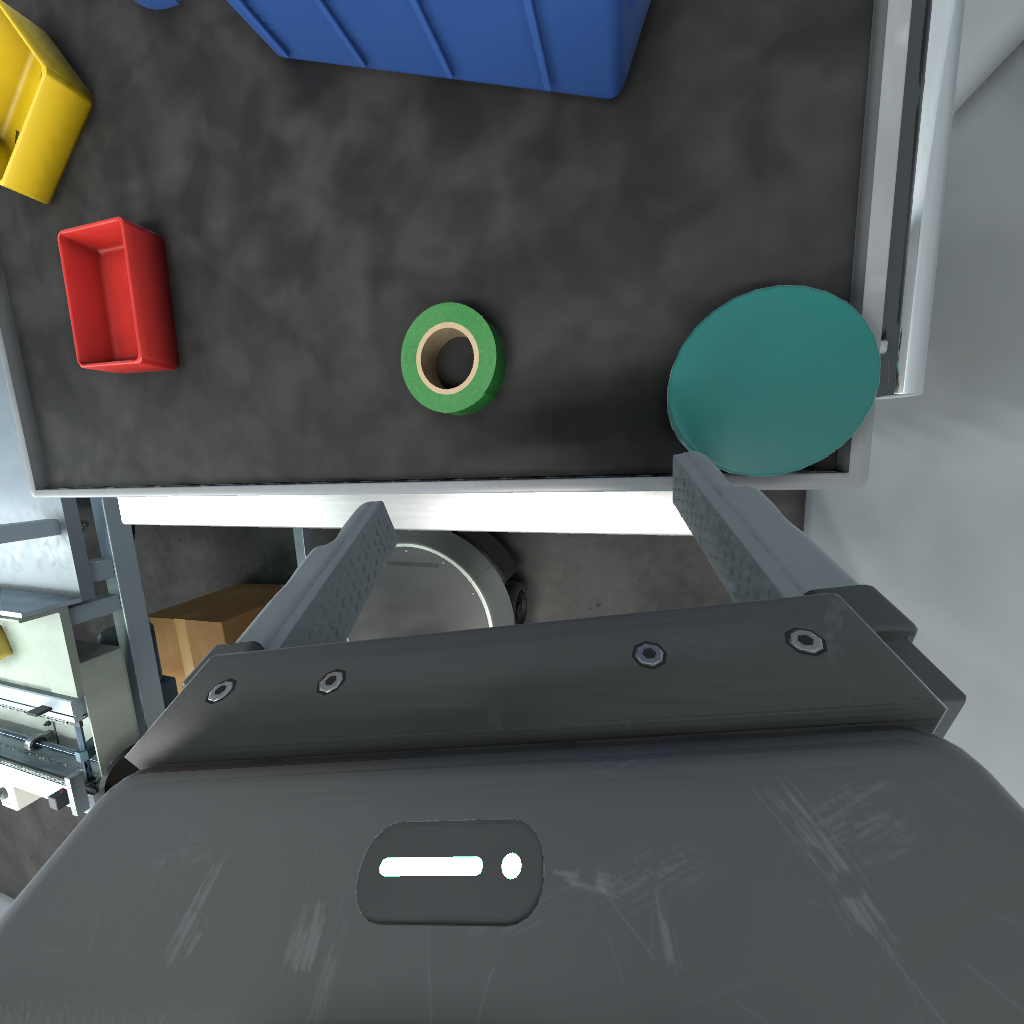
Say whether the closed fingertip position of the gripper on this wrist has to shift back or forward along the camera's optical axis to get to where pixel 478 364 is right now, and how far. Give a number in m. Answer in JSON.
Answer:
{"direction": "forward", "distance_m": 0.073}

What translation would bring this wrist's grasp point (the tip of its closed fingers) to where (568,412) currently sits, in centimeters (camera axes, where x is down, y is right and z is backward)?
(-5.5, 2.9, -8.1)

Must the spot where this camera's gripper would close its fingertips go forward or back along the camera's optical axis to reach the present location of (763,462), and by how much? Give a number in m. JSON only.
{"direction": "forward", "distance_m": 0.020}

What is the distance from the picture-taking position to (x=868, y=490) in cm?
72.2

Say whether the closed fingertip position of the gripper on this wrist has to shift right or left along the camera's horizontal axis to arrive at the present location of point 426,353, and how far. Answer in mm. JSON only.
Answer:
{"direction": "left", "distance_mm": 57}

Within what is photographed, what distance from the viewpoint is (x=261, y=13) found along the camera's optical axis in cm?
21.9

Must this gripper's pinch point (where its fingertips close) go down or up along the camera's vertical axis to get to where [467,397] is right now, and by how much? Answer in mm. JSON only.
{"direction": "up", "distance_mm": 63}

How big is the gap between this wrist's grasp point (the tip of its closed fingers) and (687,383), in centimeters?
9.5

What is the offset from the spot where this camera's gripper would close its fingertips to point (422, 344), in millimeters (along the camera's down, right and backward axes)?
(-96, -58, -81)

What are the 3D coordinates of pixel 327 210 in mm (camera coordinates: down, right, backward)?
(-200, -123, -259)

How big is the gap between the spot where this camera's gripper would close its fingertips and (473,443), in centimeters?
11.3

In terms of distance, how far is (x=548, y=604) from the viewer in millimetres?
1227

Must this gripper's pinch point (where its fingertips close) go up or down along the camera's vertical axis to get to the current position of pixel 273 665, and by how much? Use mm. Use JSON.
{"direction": "down", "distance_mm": 32}

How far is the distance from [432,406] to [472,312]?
0.190 feet

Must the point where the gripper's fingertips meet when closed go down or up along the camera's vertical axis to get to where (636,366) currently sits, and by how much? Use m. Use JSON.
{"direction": "up", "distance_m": 0.077}

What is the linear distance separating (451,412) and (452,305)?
6.0 cm

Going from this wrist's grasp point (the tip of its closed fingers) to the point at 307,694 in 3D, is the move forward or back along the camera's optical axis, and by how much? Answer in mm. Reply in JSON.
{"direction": "back", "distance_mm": 90}

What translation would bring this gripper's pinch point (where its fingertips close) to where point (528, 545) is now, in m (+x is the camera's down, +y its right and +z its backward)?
(0.109, 0.047, -1.064)

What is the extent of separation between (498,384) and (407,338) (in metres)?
0.061

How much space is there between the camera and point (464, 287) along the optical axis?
0.788ft
